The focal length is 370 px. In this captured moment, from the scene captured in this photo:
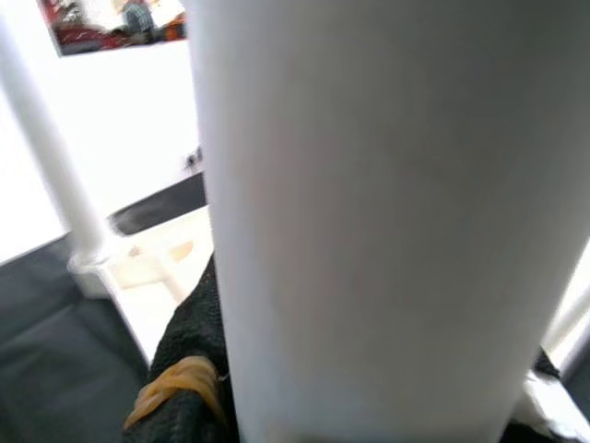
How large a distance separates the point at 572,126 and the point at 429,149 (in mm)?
16

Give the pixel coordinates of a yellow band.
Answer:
[176,387]

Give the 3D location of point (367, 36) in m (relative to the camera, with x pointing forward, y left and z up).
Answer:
(0.039, -0.008, 0.019)

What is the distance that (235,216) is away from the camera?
54mm

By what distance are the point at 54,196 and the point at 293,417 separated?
14.11 inches

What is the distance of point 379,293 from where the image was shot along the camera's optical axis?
51 millimetres

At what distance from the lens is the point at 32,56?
0.33 metres

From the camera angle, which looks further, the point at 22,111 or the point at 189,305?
the point at 22,111

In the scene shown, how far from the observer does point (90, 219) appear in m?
0.35

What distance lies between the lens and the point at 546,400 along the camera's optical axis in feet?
0.20

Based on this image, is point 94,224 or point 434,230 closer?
point 434,230

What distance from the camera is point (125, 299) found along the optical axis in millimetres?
289

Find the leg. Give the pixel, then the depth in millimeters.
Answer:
[370,222], 47 millimeters

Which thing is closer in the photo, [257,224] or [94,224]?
[257,224]

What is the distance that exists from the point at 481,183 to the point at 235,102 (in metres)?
0.03

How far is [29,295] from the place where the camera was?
32.3 cm

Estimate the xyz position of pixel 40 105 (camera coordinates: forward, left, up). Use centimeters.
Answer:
(33.1, 22.4, 9.8)

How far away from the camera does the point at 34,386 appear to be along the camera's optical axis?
244 millimetres
